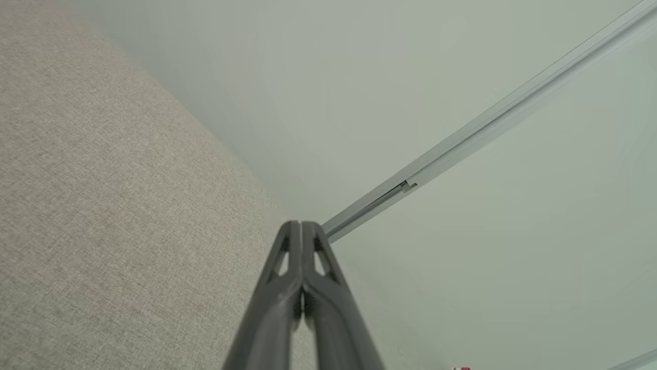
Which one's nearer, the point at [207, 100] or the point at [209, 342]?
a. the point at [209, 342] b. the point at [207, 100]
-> a.
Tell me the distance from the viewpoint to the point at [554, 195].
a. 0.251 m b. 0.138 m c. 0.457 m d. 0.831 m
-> d.
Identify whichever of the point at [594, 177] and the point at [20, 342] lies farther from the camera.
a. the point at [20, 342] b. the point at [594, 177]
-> b.
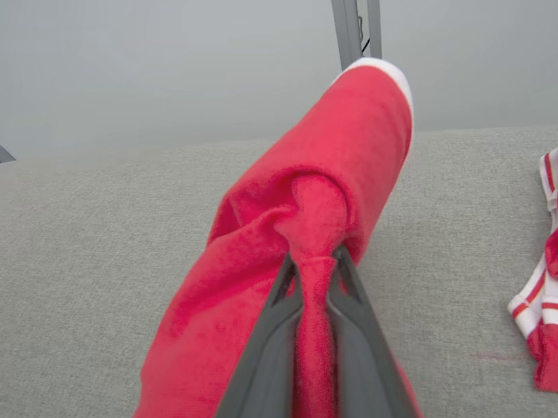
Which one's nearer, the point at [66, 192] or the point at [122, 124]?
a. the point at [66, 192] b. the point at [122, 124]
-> a.
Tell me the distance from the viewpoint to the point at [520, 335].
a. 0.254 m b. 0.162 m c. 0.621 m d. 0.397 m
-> b.
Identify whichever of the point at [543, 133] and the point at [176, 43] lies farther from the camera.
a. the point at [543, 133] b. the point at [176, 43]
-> b.
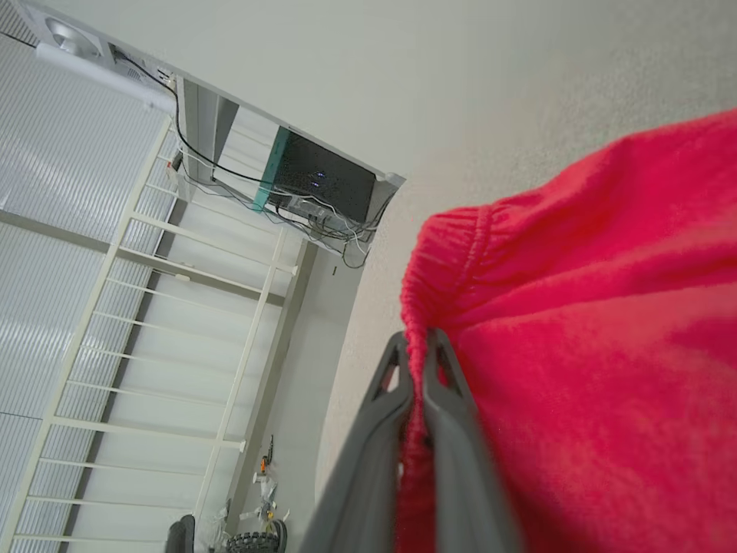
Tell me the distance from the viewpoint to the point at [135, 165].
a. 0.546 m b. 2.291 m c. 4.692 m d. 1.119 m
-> b.
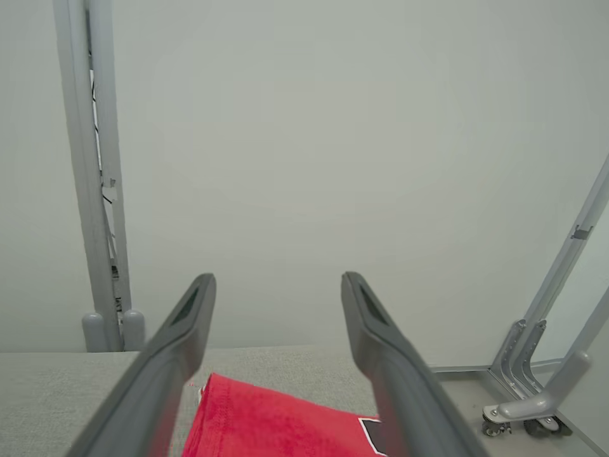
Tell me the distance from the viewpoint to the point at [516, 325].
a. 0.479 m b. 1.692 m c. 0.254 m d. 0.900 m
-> d.
